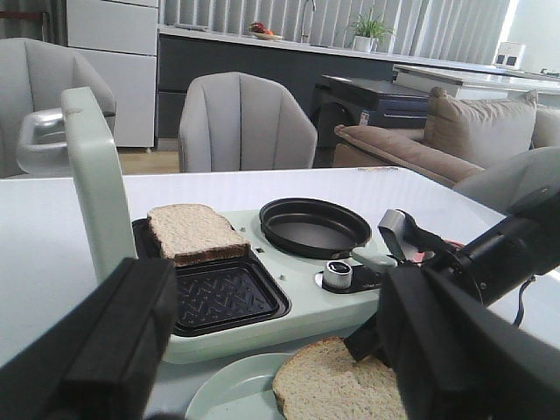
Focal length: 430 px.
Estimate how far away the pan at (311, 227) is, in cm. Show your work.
Physical span ≈ 15.8 cm
Edges: (259, 217), (369, 239)
Span in pixels = sqrt((369 - 259)^2 + (239 - 217)^2) = 112 px
Distance = focal length * physical span / span in pixels = 430 * 15.8 / 112 = 60.7 cm
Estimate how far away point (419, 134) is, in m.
2.260
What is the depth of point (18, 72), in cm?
150.8
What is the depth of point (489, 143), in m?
2.127
